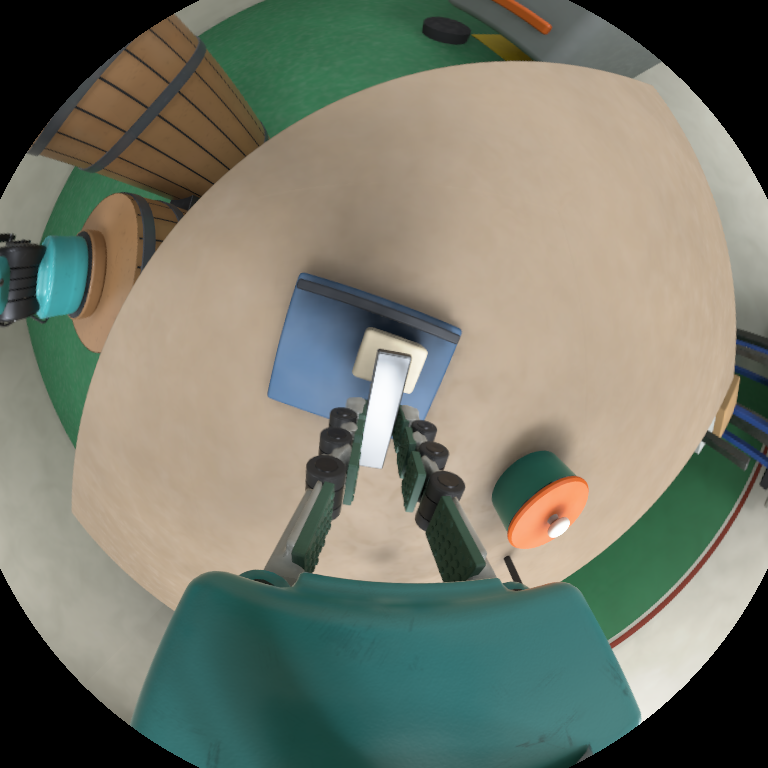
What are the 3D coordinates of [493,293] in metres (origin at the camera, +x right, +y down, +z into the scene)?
(0.101, -0.083, 0.212)

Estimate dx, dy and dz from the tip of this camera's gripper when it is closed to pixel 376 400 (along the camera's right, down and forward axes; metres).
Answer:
(-0.003, -0.017, 0.007)

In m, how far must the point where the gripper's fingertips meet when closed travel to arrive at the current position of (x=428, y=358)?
0.10

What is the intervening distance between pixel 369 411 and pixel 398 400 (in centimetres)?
1.9

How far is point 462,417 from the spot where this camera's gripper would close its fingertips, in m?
0.13

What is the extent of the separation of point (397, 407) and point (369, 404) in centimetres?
1.7

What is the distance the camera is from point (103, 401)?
228mm

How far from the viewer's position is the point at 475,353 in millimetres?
229

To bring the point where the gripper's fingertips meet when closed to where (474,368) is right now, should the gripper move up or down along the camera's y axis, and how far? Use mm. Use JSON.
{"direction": "up", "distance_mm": 42}

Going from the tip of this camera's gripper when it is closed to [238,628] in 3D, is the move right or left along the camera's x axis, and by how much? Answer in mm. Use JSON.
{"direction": "left", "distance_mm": 19}

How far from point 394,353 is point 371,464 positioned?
8.6cm

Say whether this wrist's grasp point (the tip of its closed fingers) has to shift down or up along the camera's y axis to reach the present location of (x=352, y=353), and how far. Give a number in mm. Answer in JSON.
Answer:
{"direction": "up", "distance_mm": 53}

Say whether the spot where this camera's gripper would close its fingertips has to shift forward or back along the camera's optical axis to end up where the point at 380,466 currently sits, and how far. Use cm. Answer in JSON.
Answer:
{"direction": "forward", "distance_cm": 3.4}

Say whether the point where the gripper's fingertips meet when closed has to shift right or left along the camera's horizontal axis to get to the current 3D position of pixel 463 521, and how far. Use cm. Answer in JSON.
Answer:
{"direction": "right", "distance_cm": 2.8}

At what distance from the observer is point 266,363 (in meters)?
0.23

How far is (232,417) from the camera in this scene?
0.24m

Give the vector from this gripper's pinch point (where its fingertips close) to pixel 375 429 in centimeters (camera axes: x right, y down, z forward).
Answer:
(-0.4, 0.2, 1.7)

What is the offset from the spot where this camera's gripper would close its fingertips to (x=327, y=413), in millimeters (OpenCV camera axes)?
(-50, 0, 84)

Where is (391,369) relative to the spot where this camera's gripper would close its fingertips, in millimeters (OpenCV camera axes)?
(6, -36, -3)

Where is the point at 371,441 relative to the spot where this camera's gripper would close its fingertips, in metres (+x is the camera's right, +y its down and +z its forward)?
(-0.006, 0.011, 0.022)
